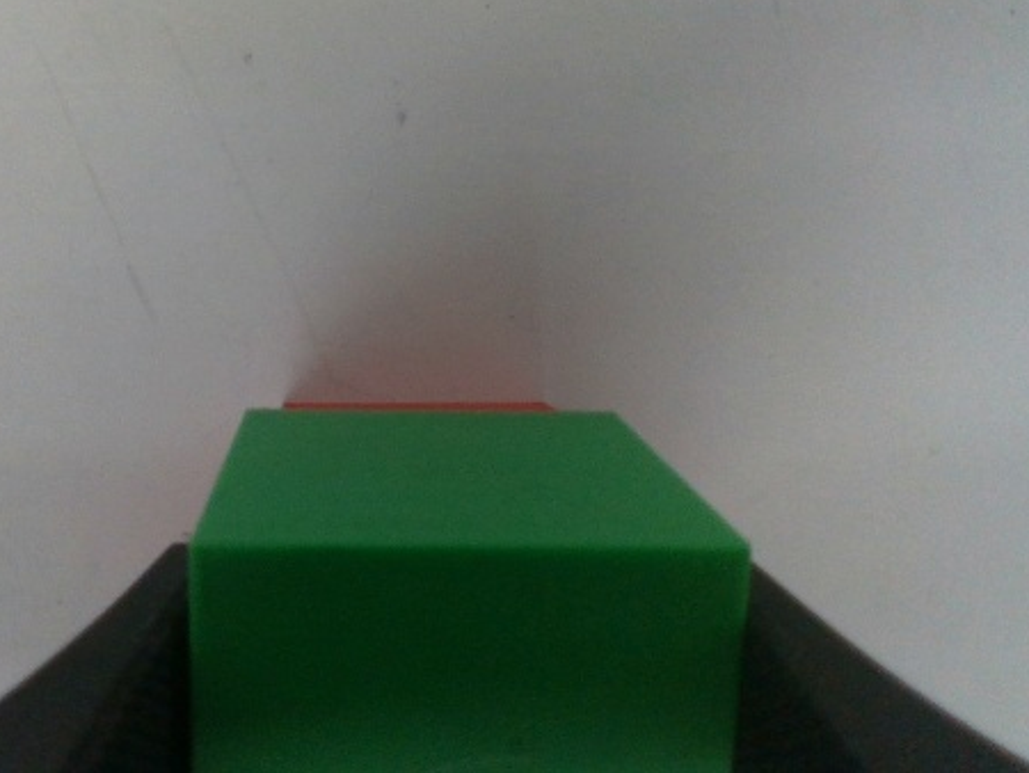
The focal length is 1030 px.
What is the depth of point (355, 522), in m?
0.109
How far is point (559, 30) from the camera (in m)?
0.187
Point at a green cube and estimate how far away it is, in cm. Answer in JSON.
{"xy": [469, 570], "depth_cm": 10.2}
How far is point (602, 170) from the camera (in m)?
0.190
